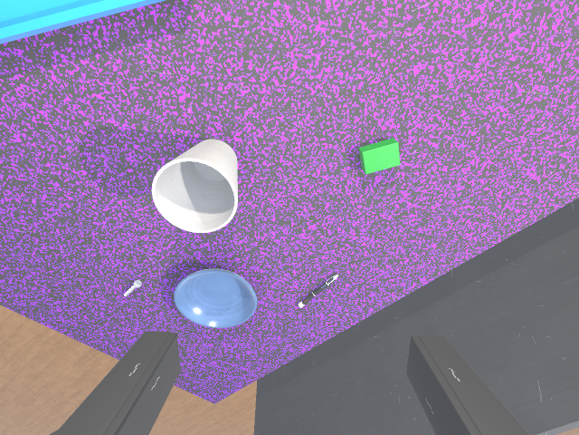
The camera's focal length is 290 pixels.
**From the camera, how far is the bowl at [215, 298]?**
Its depth is about 469 mm.

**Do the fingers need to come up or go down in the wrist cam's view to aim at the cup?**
The gripper should go up.

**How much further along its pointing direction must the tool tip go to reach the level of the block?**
Still 264 mm.

